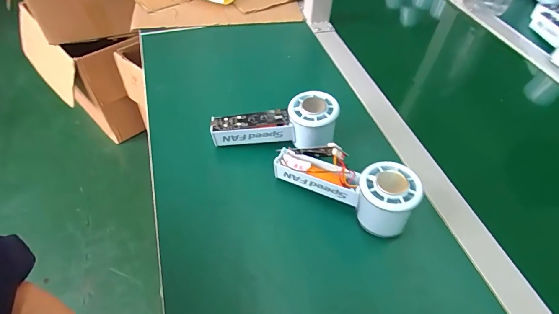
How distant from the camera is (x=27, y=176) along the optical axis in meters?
1.296

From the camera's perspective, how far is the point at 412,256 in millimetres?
346

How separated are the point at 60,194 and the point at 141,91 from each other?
1.671 ft

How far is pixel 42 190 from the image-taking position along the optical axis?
1246 millimetres

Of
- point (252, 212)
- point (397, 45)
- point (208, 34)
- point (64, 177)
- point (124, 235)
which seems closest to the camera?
point (252, 212)

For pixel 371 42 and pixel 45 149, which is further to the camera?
pixel 45 149

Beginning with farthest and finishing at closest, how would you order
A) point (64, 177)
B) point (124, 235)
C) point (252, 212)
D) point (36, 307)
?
point (64, 177) > point (124, 235) > point (252, 212) > point (36, 307)

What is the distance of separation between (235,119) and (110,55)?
84.1 centimetres

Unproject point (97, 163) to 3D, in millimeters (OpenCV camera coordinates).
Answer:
(-721, 27, 1306)

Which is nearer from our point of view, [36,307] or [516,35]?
[36,307]

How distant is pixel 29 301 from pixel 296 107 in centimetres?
31.7

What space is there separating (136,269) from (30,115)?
0.895m

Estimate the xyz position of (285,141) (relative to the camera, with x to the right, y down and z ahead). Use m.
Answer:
(0.007, -0.019, 0.413)

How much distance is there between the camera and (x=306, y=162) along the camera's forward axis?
369mm

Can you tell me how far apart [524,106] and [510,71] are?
3.23 inches

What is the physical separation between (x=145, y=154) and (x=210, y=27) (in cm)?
85.0

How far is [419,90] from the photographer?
0.883 meters

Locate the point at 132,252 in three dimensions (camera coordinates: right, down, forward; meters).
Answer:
(-0.479, 0.311, 1.079)

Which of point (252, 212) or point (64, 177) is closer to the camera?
point (252, 212)

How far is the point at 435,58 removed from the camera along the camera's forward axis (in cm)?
81.1

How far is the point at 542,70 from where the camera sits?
0.600 meters

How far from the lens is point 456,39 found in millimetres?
751

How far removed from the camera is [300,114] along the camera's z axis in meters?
0.384
